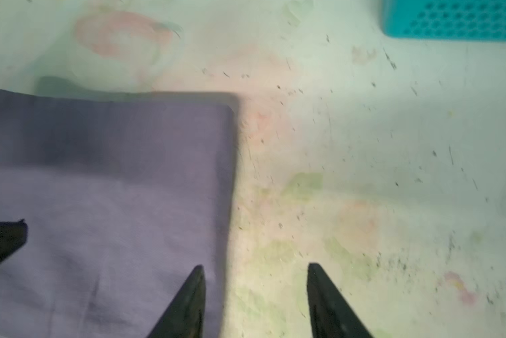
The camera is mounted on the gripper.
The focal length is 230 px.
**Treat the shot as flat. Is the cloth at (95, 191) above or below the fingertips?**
above

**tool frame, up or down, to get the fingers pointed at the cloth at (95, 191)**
down

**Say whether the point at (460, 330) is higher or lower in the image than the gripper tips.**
lower

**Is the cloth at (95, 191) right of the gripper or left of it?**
left

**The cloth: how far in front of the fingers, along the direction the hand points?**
around 13.4 centimeters

